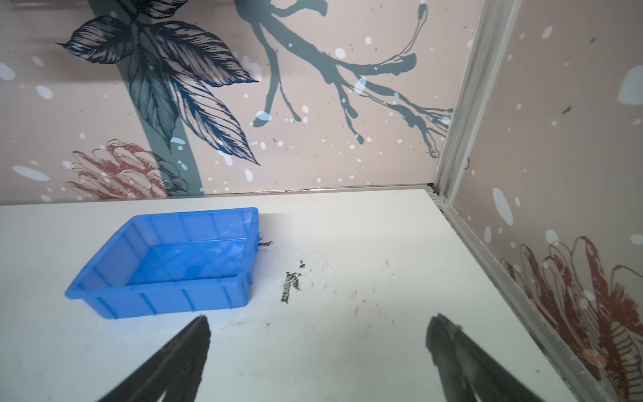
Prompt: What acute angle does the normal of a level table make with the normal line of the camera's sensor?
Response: 55 degrees

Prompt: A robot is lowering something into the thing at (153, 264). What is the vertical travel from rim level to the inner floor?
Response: 5.5 cm

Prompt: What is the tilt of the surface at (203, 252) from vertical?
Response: 87 degrees

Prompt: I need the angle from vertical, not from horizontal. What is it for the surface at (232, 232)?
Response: 5 degrees

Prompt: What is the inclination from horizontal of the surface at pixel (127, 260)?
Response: 87 degrees

